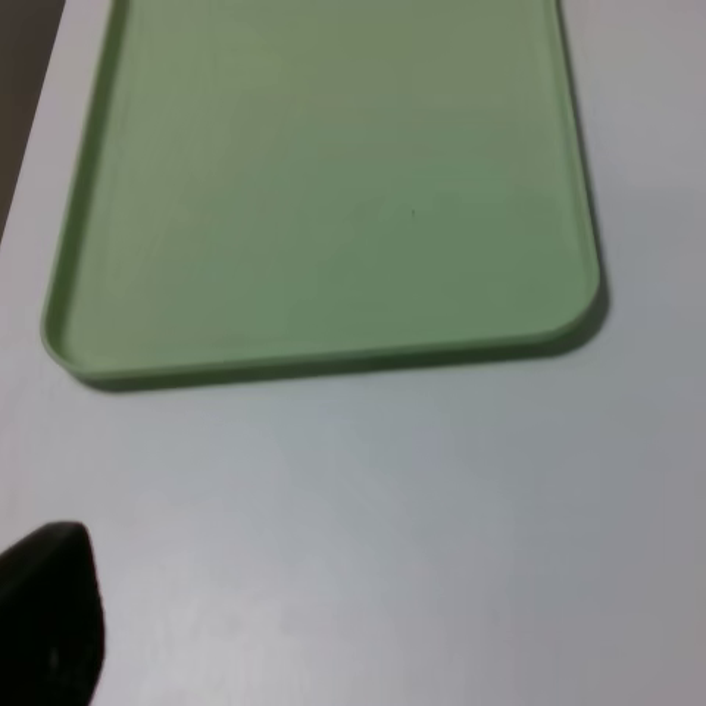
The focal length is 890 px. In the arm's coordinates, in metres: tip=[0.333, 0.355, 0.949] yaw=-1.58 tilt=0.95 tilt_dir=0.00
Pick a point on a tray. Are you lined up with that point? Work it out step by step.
Tray: pixel (324, 191)
Going straight down, the gripper lands: below the picture
Error right in the picture ≈ -0.053 m
Error up in the picture ≈ 0.271 m
Picture right, in the arm's axes = (cos(yaw), sin(yaw)) = (cos(-1.58), sin(-1.58)) = (-0.009, -1.000)
Picture up, in the arm's axes = (-sin(yaw), cos(yaw)) = (1.000, -0.009)
Move = error right × picture right + error up × picture up = -0.053 × (-0.009, -1.000) + 0.271 × (1.000, -0.009) = (0.271, 0.051) m
Goal = tip + move = (0.333, 0.355) + (0.271, 0.051) = (0.604, 0.406) m
Length of the move = √(0.271² + 0.051²) = 0.276 m
Lined up (within 0.02 m)? 0.276 ≥ 0.02, so no
